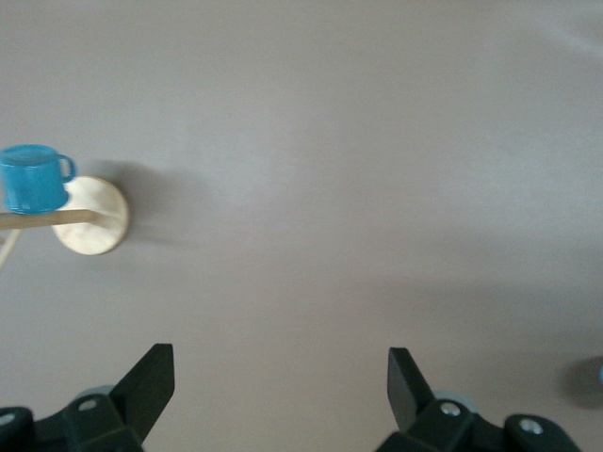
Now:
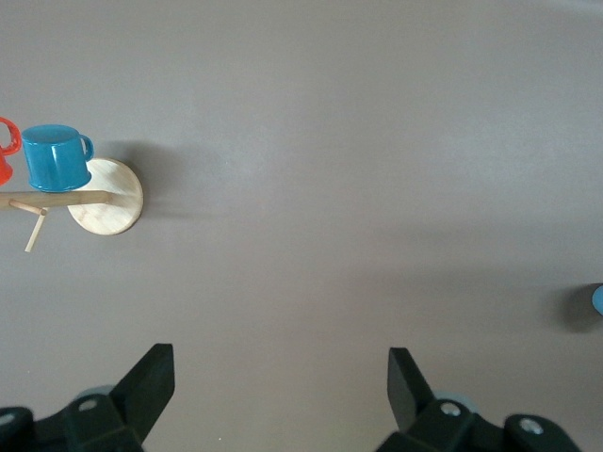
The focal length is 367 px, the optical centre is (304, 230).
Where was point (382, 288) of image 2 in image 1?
[370, 333]
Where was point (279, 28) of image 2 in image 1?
[278, 53]
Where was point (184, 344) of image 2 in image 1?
hidden
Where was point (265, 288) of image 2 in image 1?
[247, 322]
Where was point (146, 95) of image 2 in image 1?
[138, 115]
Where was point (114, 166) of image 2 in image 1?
[100, 185]
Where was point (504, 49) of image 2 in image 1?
[518, 88]
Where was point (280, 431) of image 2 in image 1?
out of view
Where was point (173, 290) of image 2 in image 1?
[153, 316]
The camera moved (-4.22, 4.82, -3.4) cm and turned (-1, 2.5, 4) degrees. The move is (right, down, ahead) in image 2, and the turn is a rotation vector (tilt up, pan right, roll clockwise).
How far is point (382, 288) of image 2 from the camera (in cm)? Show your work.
In image 1: (370, 333)
Lens distortion: small
Corrected for the turn = (370, 333) rotated by (1, -2.5, -4) degrees = (360, 321)
Shift in y = 321 - 288 = 33 px
Pixels from centre = 321 - 230 = 91 px
Depth = (focal length * move down - pixels from centre * move ahead) / shift = (367 * 4.82 - 91 * (-3.4)) / 33 = (1768.94 - (-309.4)) / 33 = 2078.34 / 33 = 63.0 cm
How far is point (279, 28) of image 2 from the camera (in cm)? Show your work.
In image 1: (278, 53)
Lens distortion: small
Corrected for the turn = (278, 53) rotated by (1, -2.5, -4) degrees = (249, 47)
Shift in x = 249 - 279 = -30 px
Pixels from centre = 249 - 304 = -55 px
Depth = (focal length * move right - pixels from centre * move ahead) / shift = (367 * (-4.22) - (-55) * (-3.4)) / (-30) = (-1548.74 - 187) / (-30) = -1735.74 / (-30) = 57.9 cm
